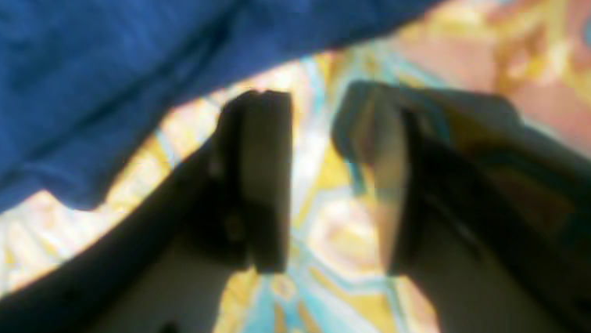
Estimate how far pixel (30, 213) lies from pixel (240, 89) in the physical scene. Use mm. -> 174 millimeters
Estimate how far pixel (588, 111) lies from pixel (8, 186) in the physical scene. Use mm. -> 273 millimeters
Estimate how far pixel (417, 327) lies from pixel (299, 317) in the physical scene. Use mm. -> 46 millimeters
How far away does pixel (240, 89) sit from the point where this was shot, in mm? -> 160 millimeters
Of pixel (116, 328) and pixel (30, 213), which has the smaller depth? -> pixel (116, 328)
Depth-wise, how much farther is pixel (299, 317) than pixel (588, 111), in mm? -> 64 millimeters
